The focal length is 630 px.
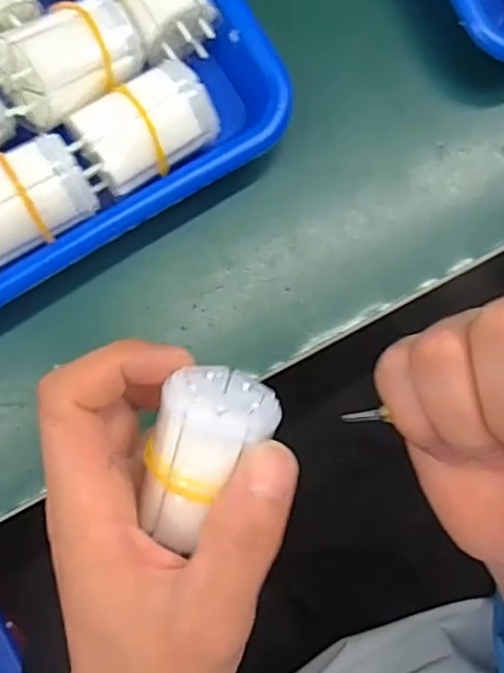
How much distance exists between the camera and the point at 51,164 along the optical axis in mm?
280

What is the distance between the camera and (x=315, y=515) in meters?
0.446

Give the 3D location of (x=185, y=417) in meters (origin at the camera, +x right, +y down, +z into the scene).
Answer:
(-0.020, 0.026, 0.193)

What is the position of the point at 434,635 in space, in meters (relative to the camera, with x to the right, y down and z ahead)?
(0.120, 0.197, 0.391)

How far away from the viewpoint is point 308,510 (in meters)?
0.449

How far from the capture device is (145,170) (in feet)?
0.961

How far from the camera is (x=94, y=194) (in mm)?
293

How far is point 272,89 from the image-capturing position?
0.305 meters

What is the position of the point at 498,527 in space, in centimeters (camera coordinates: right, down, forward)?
(8.4, 6.6, 20.5)

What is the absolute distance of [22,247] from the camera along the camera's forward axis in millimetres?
286

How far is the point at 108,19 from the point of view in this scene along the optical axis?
288 mm

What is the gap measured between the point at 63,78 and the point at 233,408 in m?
0.164

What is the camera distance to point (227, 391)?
20.6 centimetres

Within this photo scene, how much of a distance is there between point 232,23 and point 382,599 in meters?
0.351
